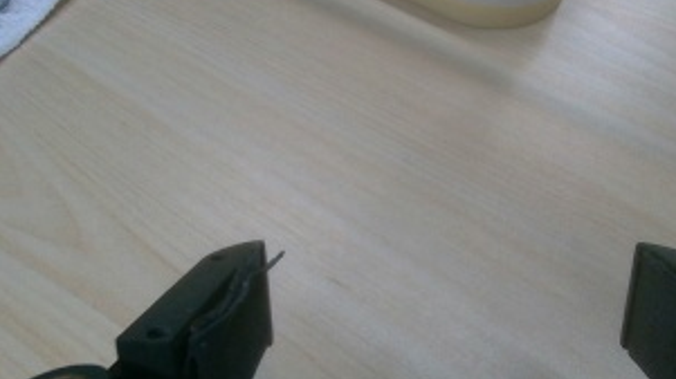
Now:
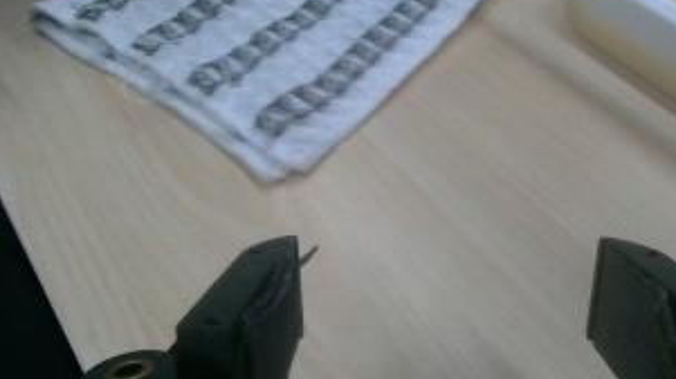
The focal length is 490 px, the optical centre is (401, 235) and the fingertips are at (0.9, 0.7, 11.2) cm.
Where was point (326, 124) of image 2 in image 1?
out of view
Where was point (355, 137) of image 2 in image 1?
[26, 46]
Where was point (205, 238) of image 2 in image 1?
out of view
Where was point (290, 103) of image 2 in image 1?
out of view
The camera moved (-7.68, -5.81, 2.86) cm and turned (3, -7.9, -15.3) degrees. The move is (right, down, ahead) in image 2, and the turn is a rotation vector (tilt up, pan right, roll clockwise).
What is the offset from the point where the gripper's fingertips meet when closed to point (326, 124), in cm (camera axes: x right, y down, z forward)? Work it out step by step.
Same point in image 1: out of view, so can't triangulate
Depth by eye ≈ 17.4 cm
Right of the camera = (x − centre x) × depth / focal length = (326 − 401) × 17.4 / 490 = -2.7 cm
Down from the camera = (y − centre y) × depth / focal length = (124 − 235) × 17.4 / 490 = -3.9 cm
From the fingertips = (right, down, depth) − fingertips = (-2.7, -3.9, 17.4) − (0.9, 0.7, 11.2) = (-3.6, -4.6, 6.2) cm
Is that point where the fingertips would close? no
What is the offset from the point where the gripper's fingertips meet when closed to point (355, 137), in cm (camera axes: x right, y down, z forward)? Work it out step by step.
Same point in image 1: (26, 46)
Lens distortion: small
With the camera's turn undone = (26, 46) rotated by (-3, 7.9, 15.3) degrees = (181, 14)
Disparity in x = 181 − 355 = -174 px
Pixels from centre = 181 − 401 = -220 px
Depth = (focal length × move right − pixels from centre × move ahead) / disparity = (490 × (-7.68) − (-220) × 2.86) / (-174) = (-3763.2 − (-629.2)) / (-174) = -3134 / (-174) = 18.0 cm
Right of the camera = (x − centre x) × depth / focal length = (355 − 401) × 18.0 / 490 = -1.7 cm
Down from the camera = (y − centre y) × depth / focal length = (137 − 235) × 18.0 / 490 = -3.6 cm
From the fingertips = (right, down, depth) − fingertips = (-1.7, -3.6, 18.0) − (0.9, 0.7, 11.2) = (-2.6, -4.3, 6.8) cm
Is that point where the fingertips would close? no
